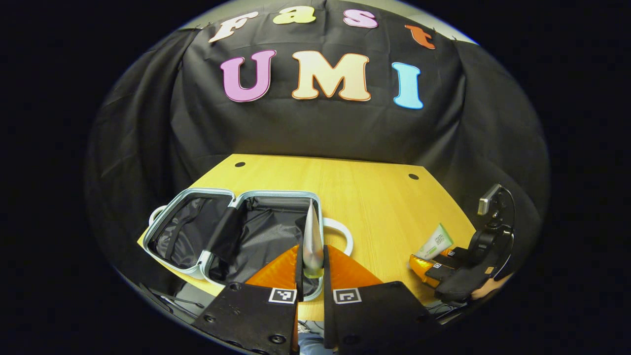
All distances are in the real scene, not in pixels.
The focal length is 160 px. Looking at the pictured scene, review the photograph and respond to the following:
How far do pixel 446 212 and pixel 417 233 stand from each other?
0.671ft

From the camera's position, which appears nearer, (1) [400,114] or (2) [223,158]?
(1) [400,114]

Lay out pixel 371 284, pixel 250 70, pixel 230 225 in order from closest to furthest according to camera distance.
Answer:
pixel 371 284
pixel 230 225
pixel 250 70

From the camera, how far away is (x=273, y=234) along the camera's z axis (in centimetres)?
35.6

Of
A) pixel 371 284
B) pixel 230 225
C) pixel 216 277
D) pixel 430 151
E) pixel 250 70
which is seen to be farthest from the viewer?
pixel 430 151

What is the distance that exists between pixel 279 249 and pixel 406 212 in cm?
40.2

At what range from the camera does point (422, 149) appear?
69.9 centimetres

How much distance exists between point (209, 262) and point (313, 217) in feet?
0.850

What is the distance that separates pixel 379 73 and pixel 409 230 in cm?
72.1

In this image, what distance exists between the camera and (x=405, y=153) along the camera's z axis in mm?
728

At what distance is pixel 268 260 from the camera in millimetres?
289

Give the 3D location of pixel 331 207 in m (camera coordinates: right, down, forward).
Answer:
(0.049, 0.094, 0.470)

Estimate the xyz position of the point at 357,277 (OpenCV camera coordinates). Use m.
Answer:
(0.027, 0.070, 0.080)

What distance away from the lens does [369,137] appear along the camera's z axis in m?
0.702

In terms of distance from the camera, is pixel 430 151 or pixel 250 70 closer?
pixel 250 70

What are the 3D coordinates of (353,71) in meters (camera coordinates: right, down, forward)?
(0.166, -0.537, 0.515)

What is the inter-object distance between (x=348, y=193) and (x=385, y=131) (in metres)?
0.413

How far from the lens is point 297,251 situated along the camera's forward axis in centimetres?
12.1

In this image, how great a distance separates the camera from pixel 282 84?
56.9 centimetres

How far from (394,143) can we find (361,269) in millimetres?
767

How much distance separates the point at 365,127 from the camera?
67.5 cm

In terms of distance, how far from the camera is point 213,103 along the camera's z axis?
619 mm

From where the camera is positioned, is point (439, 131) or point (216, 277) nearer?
point (216, 277)
